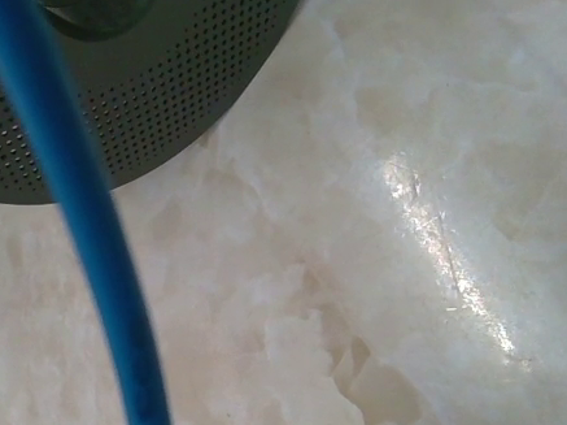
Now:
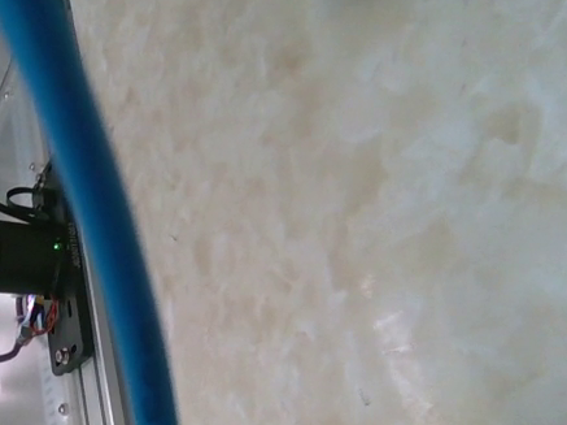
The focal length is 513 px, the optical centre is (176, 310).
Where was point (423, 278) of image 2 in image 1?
[167, 241]
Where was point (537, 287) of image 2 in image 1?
[227, 236]
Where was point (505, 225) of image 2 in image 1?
[207, 199]
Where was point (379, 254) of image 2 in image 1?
[139, 229]
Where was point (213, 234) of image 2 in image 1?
[21, 232]
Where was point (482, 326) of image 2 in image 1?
[202, 266]
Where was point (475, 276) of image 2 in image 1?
[195, 234]
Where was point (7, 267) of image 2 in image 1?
out of view
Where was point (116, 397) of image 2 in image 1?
out of view
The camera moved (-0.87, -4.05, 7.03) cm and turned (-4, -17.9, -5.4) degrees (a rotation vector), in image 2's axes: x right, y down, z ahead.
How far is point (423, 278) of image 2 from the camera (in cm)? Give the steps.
Same point in image 1: (167, 241)
Lens distortion: small
Corrected for the turn = (167, 241) rotated by (4, 17.9, 5.4) degrees = (341, 207)
Disparity in x = 341 - 423 = -82 px
Pixels from centre = 341 - 176 = 165 px
Depth = (focal length * move right - pixels from centre * move ahead) / disparity = (513 * (-0.87) - 165 * 7.03) / (-82) = (-446.31 - 1159.95) / (-82) = -1606.26 / (-82) = 19.6 cm
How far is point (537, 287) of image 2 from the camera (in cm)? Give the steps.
Same point in image 1: (227, 236)
Lens distortion: small
Corrected for the turn = (227, 236) rotated by (4, 17.9, 5.4) degrees = (411, 204)
Disparity in x = 411 - 537 = -126 px
Pixels from centre = 411 - 176 = 235 px
Depth = (focal length * move right - pixels from centre * move ahead) / disparity = (513 * (-0.87) - 235 * 7.03) / (-126) = (-446.31 - 1652.05) / (-126) = -2098.36 / (-126) = 16.7 cm
